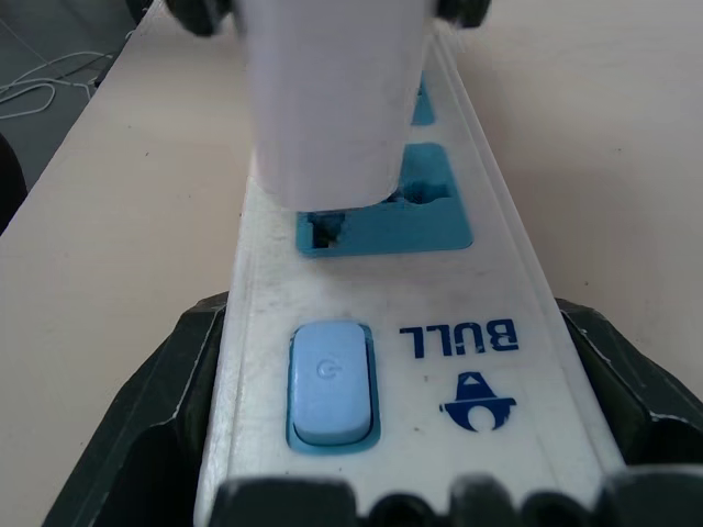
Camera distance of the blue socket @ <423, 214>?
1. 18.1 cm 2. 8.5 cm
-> 2.
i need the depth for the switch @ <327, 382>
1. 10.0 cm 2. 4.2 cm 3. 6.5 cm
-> 3.
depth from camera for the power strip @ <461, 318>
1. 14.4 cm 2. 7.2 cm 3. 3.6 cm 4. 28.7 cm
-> 2.
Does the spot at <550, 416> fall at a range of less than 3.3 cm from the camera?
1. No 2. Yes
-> 1.
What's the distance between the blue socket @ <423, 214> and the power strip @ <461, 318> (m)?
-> 0.023 m
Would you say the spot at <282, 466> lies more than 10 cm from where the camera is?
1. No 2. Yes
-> 1.
